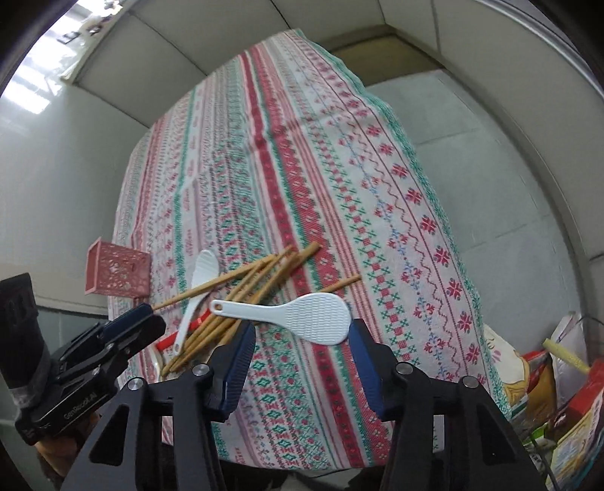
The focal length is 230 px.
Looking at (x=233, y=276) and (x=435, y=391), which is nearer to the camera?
(x=435, y=391)

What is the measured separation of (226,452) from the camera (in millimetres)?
207

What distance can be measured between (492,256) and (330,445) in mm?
493

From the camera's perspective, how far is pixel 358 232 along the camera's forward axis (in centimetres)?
19.9

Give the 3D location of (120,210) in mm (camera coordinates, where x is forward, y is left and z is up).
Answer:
(450, 470, 141)

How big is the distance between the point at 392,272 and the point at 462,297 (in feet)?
0.213

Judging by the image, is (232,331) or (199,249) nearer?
(232,331)

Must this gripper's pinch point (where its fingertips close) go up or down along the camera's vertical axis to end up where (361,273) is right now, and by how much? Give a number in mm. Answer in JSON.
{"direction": "up", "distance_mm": 29}

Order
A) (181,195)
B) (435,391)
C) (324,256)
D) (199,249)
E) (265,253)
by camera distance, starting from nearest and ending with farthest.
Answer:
(435,391), (324,256), (265,253), (199,249), (181,195)

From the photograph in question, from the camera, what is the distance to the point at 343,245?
20.3cm

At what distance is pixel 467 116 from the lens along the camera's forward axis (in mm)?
450

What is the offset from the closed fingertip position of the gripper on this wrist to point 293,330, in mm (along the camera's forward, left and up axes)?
(73, 10, -22)

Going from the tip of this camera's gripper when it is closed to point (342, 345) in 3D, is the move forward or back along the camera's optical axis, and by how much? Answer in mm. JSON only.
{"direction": "forward", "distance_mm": 58}

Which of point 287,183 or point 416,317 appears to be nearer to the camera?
point 416,317

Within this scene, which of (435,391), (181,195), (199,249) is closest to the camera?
(435,391)

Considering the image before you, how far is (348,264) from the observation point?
0.198 metres

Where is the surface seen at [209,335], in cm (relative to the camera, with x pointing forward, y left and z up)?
(23.2, 10.3, -7.7)

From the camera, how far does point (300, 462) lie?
0.176 m

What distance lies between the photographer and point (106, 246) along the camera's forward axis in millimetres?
243

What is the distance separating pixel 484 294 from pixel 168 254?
23.80 inches

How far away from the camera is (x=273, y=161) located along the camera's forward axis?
252 millimetres

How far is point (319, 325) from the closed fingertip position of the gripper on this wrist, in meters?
0.069

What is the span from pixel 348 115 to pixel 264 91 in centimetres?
18.6

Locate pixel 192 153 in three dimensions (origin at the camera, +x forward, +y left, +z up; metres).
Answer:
(0.344, 0.196, 0.198)

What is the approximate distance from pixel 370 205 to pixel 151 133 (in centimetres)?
65.9

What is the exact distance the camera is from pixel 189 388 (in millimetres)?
65

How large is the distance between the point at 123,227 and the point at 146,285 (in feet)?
0.764
